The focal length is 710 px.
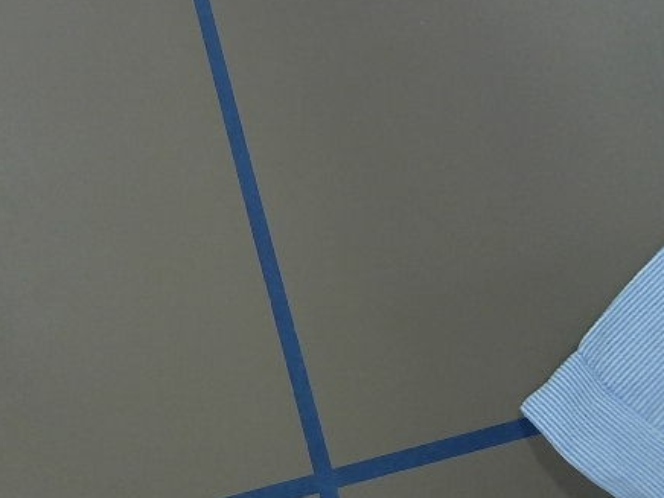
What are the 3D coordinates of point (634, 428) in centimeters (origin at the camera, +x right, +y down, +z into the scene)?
(15.4, 9.1, 37.3)

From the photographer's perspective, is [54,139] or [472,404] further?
[54,139]

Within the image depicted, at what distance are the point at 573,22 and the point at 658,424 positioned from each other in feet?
0.777

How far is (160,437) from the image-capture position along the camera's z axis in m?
0.393

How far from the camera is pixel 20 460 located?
1.294 ft

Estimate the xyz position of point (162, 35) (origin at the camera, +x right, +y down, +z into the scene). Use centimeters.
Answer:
(-11.1, -13.9, 45.4)

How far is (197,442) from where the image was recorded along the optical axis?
39.1 centimetres

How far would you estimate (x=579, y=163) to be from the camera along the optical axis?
41.6cm

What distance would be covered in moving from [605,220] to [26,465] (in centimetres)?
35.4

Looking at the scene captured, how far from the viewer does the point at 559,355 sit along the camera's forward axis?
1.284 feet

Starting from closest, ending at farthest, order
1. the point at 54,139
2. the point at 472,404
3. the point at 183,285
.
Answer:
the point at 472,404 → the point at 183,285 → the point at 54,139

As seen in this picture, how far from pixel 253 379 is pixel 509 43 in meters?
0.253

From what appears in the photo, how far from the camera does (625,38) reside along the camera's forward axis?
17.02 inches

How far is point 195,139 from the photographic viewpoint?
0.435 metres

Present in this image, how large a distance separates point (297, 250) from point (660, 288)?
0.651 ft

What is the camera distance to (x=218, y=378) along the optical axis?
1.309ft

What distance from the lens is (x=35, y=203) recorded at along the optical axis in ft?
1.417

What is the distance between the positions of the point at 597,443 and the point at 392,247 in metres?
0.147

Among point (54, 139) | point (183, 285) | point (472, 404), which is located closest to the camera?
point (472, 404)

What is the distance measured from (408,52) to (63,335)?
270mm

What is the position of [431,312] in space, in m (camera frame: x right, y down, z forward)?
(0.055, 0.036, 0.401)

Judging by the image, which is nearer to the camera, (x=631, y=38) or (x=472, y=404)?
(x=472, y=404)

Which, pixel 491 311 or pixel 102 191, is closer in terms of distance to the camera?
pixel 491 311
